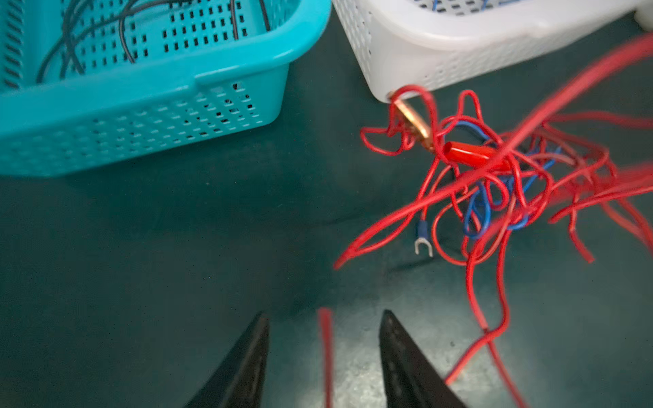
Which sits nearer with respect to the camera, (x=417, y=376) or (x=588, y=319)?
(x=417, y=376)

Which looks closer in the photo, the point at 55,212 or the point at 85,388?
the point at 85,388

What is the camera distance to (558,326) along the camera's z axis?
16.6 centimetres

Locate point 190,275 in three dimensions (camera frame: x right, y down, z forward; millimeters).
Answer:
(-99, 56, 170)

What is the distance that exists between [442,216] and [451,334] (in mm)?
80

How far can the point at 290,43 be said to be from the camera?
90mm

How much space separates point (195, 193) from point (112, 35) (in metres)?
0.166

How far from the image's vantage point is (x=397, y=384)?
0.076 metres

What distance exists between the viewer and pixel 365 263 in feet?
0.572

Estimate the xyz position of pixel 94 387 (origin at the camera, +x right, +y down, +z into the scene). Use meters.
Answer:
(-0.154, 0.121, 0.154)

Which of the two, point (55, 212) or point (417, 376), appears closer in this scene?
point (417, 376)

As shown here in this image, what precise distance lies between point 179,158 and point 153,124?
0.058m

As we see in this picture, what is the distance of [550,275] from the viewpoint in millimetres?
174

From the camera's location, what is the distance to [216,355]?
0.159m

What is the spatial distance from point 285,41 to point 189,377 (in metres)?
0.200

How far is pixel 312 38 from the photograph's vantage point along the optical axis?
0.302 ft

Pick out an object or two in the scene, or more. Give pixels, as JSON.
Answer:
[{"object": "red crocodile clip", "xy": [469, 153]}]

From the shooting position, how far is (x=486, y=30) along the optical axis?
0.091m
